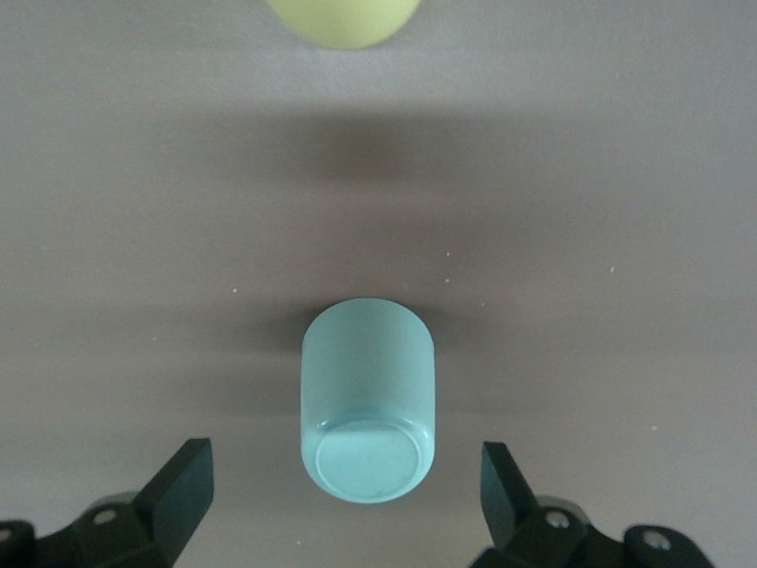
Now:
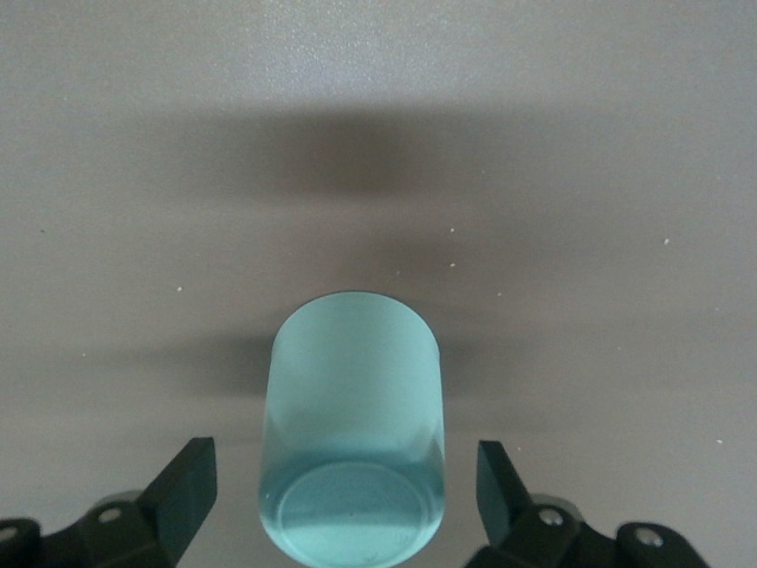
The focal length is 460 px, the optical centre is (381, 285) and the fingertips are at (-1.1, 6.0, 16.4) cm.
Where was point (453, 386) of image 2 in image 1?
[444, 368]
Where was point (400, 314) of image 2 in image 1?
[403, 316]
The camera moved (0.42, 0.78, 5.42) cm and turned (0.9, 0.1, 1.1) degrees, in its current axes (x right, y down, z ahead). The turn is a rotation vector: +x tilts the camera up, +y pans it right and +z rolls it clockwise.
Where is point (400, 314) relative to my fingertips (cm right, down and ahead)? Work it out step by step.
Same point in image 1: (403, 316)
Lens distortion: small
With the camera's turn undone = (403, 316) rotated by (-0.9, -0.1, -1.1) degrees = (403, 323)
Shift in y = 323 − 314 = 9 px, too small to triangulate
Estimated depth ≈ 19.3 cm
Right of the camera = (x − centre x) × depth ÷ focal length = (400 − 381) × 19.3 ÷ 460 = 0.8 cm
Down from the camera = (y − centre y) × depth ÷ focal length = (314 − 285) × 19.3 ÷ 460 = 1.2 cm
From the fingertips = (right, down, depth) − fingertips = (0.8, 1.2, 19.3) − (-1.1, 6.0, 16.4) = (1.9, -4.8, 2.9) cm
Would the fingertips close on that exact spot? no
